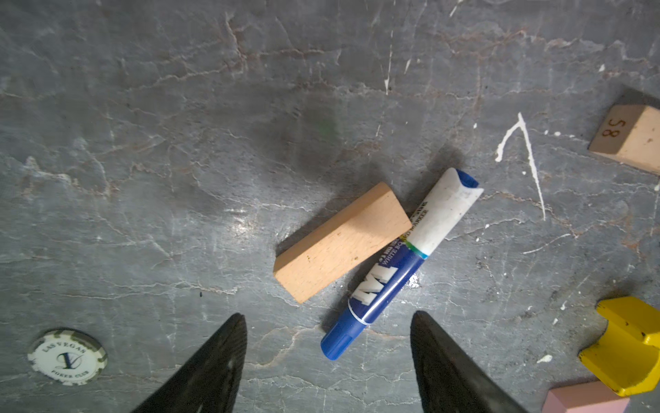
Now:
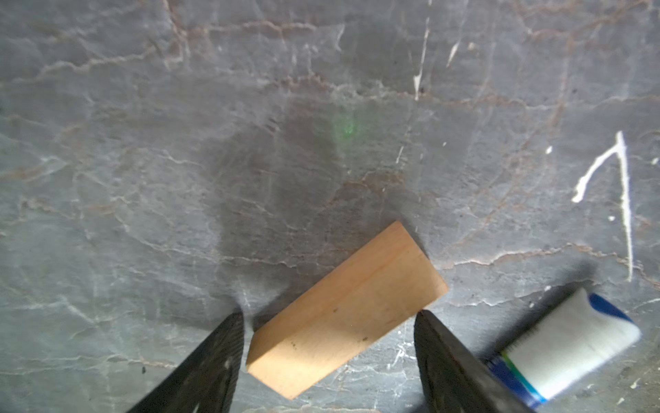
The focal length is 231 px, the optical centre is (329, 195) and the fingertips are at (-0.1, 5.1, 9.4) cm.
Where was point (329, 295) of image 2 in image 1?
[333, 225]
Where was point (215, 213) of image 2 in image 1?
[257, 172]
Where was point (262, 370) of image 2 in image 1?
[285, 276]
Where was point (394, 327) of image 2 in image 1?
[376, 251]
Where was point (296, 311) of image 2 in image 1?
[310, 238]
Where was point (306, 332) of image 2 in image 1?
[318, 249]
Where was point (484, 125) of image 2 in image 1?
[431, 110]
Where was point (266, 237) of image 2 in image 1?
[291, 189]
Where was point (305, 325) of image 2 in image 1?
[317, 243]
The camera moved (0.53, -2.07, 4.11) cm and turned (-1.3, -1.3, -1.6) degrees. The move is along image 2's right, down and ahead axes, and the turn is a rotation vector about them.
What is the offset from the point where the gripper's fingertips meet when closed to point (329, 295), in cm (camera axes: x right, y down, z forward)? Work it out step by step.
Same point in image 1: (333, 225)
Lens distortion: small
Corrected for the turn = (333, 225) rotated by (1.3, 1.3, 1.6) degrees = (337, 220)
Parallax in y = 220 - 295 = -75 px
Pixels from centre = 220 - 195 = 25 px
Depth = (focal length * move down - pixels from centre * move ahead) / parallax = (231 * (-2.07) - 25 * 4.11) / (-75) = (-478.17 - 102.75) / (-75) = -580.92 / (-75) = 7.7 cm
Right of the camera ≈ 0.0 cm
Down from the camera ≈ 3.1 cm
From the fingertips = (right, down, depth) - fingertips = (0.0, 3.1, 7.7) - (-0.1, 5.1, 9.4) = (0.1, -2.0, -1.7) cm
Between the fingers? no
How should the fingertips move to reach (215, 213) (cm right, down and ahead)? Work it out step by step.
Same point in image 1: (257, 172)
Lens distortion: small
Corrected for the turn = (257, 172) rotated by (1.3, 1.3, 1.6) degrees = (263, 165)
Parallax in x = 263 - 215 = 48 px
Pixels from centre = 263 - 329 = -66 px
Depth = (focal length * move right - pixels from centre * move ahead) / parallax = (231 * 0.53 - (-66) * 4.11) / 48 = (122.43 - (-271.26)) / 48 = 393.69 / 48 = 8.2 cm
Right of the camera = (x - centre x) * depth / focal length = (215 - 329) * 8.2 / 231 = -4.0 cm
Down from the camera = (y - centre y) * depth / focal length = (213 - 195) * 8.2 / 231 = 0.6 cm
From the fingertips = (right, down, depth) - fingertips = (-4.0, 0.6, 8.2) - (-0.1, 5.1, 9.4) = (-3.9, -4.5, -1.2) cm
Between the fingers? no
